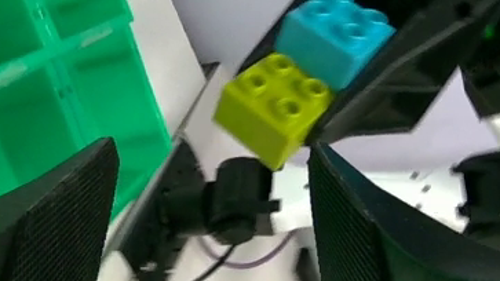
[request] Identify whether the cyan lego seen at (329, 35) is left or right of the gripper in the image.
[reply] Right.
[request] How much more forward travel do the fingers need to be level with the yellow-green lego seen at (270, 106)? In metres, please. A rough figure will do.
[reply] 0.03 m.
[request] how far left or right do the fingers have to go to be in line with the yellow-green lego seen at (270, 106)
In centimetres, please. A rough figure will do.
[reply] Right by 2 cm.
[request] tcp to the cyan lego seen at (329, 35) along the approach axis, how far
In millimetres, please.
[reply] 58 mm.
